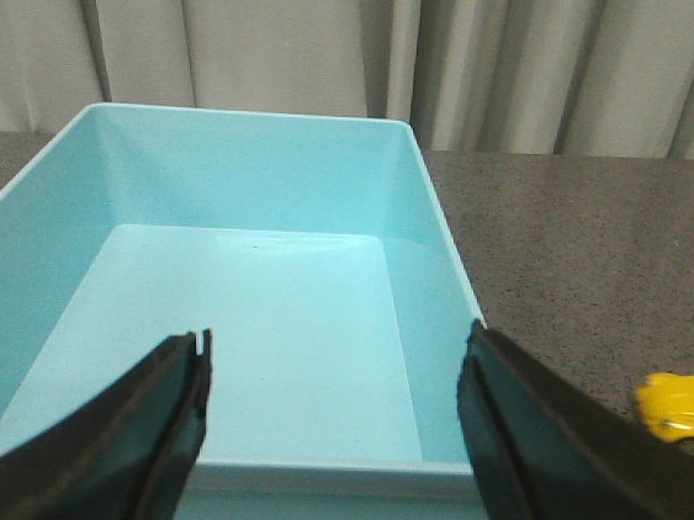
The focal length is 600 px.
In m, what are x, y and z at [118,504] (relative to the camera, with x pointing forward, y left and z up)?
(0.080, 0.030, -0.032)

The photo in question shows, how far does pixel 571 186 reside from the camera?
637 millimetres

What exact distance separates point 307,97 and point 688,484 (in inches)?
23.92

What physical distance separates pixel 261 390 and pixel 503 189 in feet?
1.21

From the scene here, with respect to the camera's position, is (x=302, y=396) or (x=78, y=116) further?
(x=78, y=116)

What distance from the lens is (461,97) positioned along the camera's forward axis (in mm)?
667

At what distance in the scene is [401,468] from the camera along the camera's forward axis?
0.19m

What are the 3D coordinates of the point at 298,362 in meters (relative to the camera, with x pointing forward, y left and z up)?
(0.375, 0.030, -0.063)

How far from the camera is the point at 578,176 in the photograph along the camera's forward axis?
66.0 centimetres

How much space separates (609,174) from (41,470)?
690mm

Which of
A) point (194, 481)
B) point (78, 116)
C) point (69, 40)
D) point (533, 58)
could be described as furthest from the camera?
point (533, 58)

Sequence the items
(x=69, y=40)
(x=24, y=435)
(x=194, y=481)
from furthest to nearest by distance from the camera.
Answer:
1. (x=69, y=40)
2. (x=24, y=435)
3. (x=194, y=481)

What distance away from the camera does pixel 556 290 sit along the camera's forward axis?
0.47m

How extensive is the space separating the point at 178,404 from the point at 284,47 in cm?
56.1

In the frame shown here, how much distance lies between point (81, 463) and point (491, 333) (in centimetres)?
6.9

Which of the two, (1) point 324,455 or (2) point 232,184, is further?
(2) point 232,184

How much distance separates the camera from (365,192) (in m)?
0.48

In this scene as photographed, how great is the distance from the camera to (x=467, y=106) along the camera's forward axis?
2.251ft

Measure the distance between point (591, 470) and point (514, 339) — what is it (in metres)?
0.35

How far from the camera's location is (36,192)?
0.35 meters

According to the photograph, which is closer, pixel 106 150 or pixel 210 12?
pixel 106 150

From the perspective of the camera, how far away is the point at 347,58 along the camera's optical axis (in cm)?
61.8

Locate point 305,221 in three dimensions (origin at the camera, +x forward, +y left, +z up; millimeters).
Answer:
(497, 35, 32)
